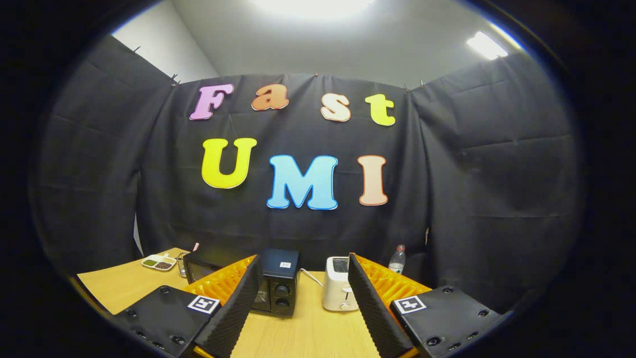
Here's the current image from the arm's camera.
- Work out how far the black toaster oven at [274, 284] is from the camera's viewpoint.
- 0.359 meters
- What is the distance between the camera and the white pop-up toaster at [339, 292]?
- 0.400 meters
- Point [435, 248] and point [191, 220]: which of them is farther from the lens?
- point [191, 220]
